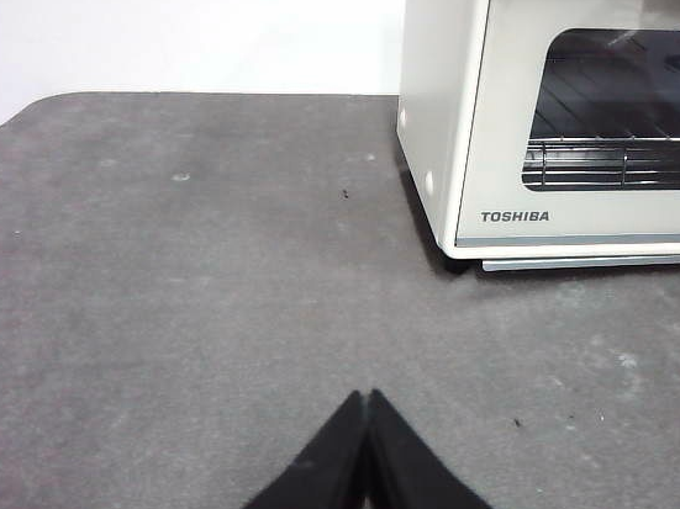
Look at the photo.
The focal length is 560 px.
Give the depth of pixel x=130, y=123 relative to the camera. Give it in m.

0.621 metres

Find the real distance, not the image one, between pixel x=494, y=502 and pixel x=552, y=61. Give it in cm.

21.4 centimetres

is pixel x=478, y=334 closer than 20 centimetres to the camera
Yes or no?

No

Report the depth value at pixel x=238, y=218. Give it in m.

0.443 metres

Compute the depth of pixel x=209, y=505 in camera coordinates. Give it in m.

0.233 metres

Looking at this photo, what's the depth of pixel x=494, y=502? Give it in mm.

232 millimetres

